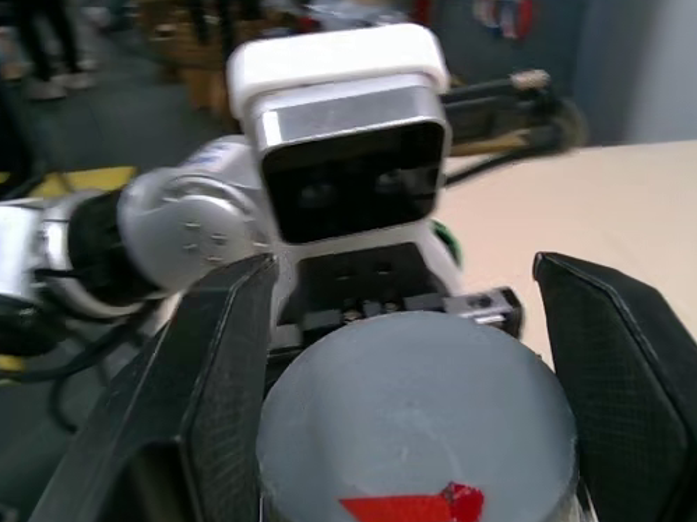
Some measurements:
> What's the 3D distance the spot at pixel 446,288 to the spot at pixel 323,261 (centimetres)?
3.6 cm
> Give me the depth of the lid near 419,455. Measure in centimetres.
7.7 cm
